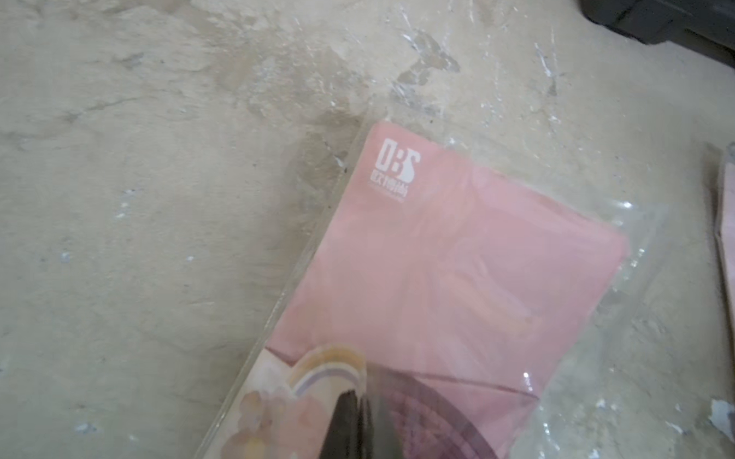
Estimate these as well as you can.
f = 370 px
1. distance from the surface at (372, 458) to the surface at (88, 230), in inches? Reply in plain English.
Straight-line distance, the surface at (372, 458) to the surface at (88, 230): 5 inches.
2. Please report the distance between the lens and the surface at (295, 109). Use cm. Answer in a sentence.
The surface at (295, 109) sits 17 centimetres from the camera.
